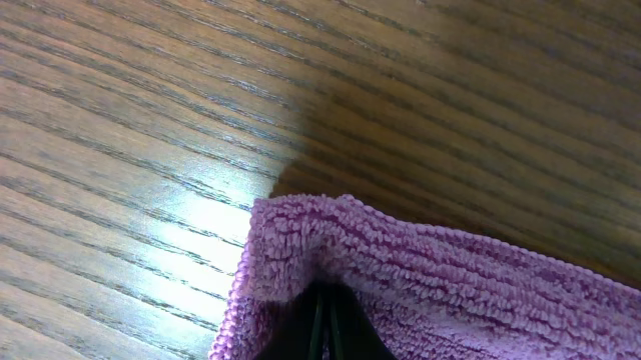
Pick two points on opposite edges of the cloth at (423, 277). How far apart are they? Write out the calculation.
Physical size ~ 10.1 cm
Edges: (234, 277), (602, 277)
Size in the image = 602 - 234 = 368 px
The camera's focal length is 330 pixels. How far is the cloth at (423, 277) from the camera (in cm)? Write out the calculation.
Distance = focal length * physical size / size in the image = 330 * 10.1 / 368 = 9.1 cm
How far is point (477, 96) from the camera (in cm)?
8.3
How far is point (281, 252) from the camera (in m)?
0.082
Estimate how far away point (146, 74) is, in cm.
8.5
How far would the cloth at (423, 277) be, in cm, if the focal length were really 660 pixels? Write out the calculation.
Distance = focal length * physical size / size in the image = 660 * 10.1 / 368 = 18.1 cm
